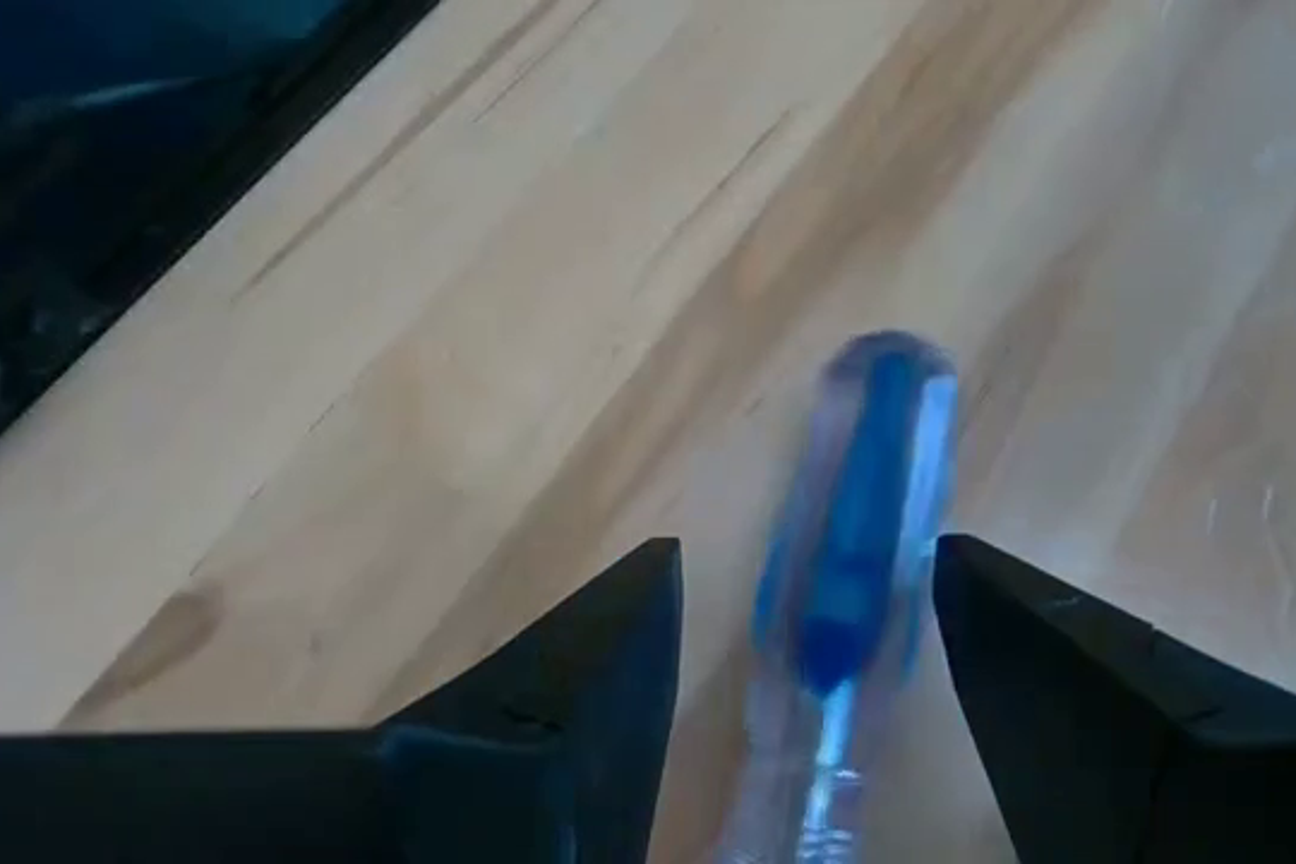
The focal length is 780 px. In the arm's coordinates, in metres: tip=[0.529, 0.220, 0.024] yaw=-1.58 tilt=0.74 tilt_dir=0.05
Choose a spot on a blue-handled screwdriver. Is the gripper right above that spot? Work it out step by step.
Blue-handled screwdriver: pixel (853, 517)
Where the gripper would land: (812, 590)
Gap right in the image ≈ 0.007 m
Gap up in the image ≈ 0.013 m
Image right, in the arm's axes = (cos(yaw), sin(yaw)) = (cos(-1.58), sin(-1.58)) = (-0.009, -1.000)
Image up, in the arm's axes = (-sin(yaw), cos(yaw)) = (1.000, -0.009)
Move = gap right × image right + gap up × image up = 0.007 × (-0.009, -1.000) + 0.013 × (1.000, -0.009) = (0.013, -0.007) m
New position = tip + move = (0.529, 0.220) + (0.013, -0.007) = (0.542, 0.213) m
Distance to move = √(0.013² + (-0.007)²) = 0.015 m
Lined up (within 0.02 m)? 0.015 < 0.02, so yes
